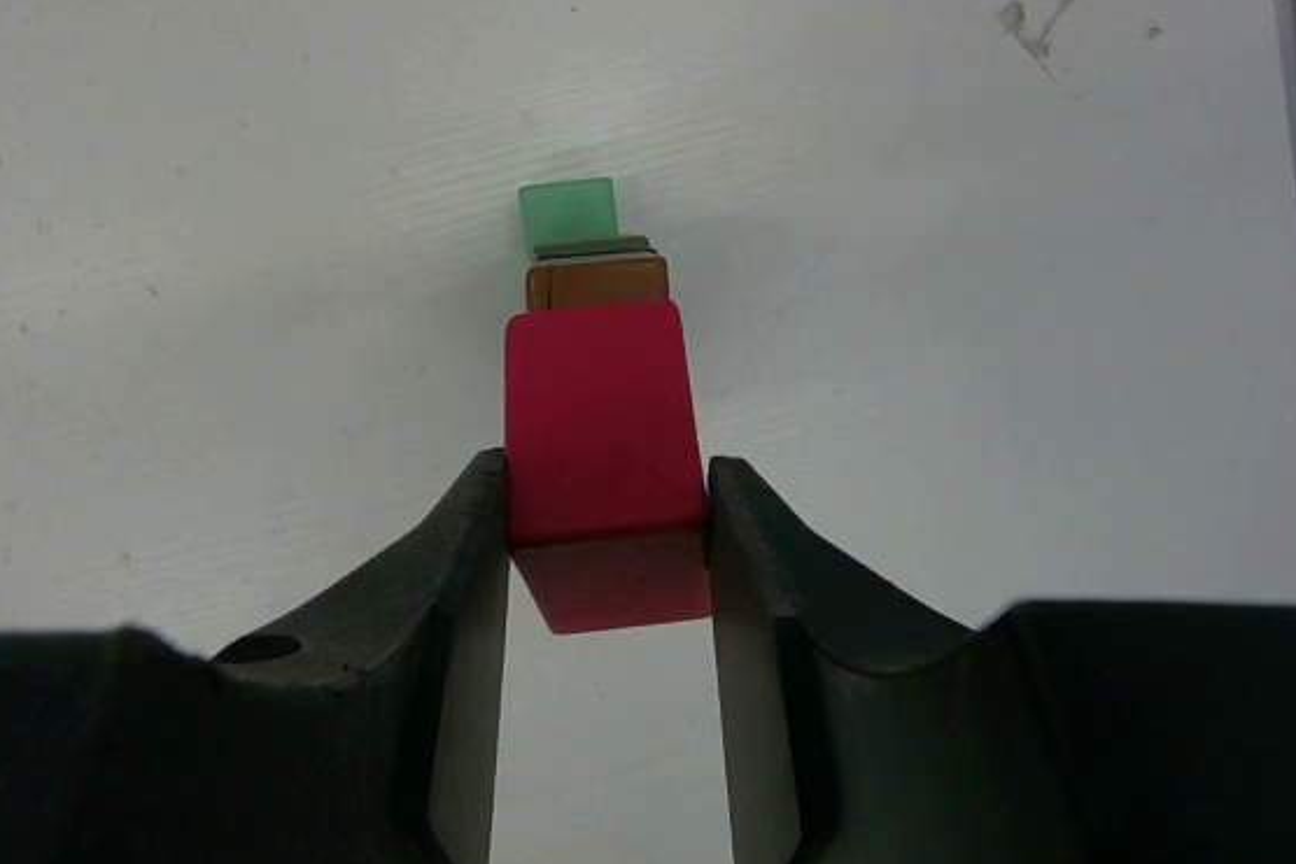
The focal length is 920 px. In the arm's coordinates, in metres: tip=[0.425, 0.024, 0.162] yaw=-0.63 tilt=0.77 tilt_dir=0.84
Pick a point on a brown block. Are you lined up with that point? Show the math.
Brown block: at (597, 278)
Where the gripper would land if lowered vertically: (618, 453)
Gap right in the image ~ -0.001 m
Gap up in the image ~ 0.027 m
Image right, in the arm's axes = (cos(yaw), sin(yaw)) = (cos(-0.63), sin(-0.63)) = (0.808, -0.589)
Image up, in the arm's axes = (-sin(yaw), cos(yaw)) = (0.589, 0.808)
Move = gap right * image right + gap up * image up = -0.001 * (0.808, -0.589) + 0.027 * (0.589, 0.808) = (0.015, 0.022) m
Target = tip + move = (0.425, 0.024) + (0.015, 0.022) = (0.440, 0.046) m
Length of the move = sqrt(0.015**2 + 0.022**2) = 0.027 m
Lined up (within 0.02 m)? 0.027 >= 0.02, so no
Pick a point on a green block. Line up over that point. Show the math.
Green block: at (569, 210)
Where the gripper would land if lowered vertically: (618, 453)
Gap right in the image ~ -0.003 m
Gap up in the image ~ 0.043 m
Image right, in the arm's axes = (cos(yaw), sin(yaw)) = (cos(-0.63), sin(-0.63)) = (0.808, -0.589)
Image up, in the arm's axes = (-sin(yaw), cos(yaw)) = (0.589, 0.808)
Move = gap right * image right + gap up * image up = -0.003 * (0.808, -0.589) + 0.043 * (0.589, 0.808) = (0.023, 0.037) m
Target = tip + move = (0.425, 0.024) + (0.023, 0.037) = (0.448, 0.061) m
Length of the move = sqrt(0.023**2 + 0.037**2) = 0.044 m
Lined up to begin with (within 0.02 m)? 0.044 >= 0.02, so no
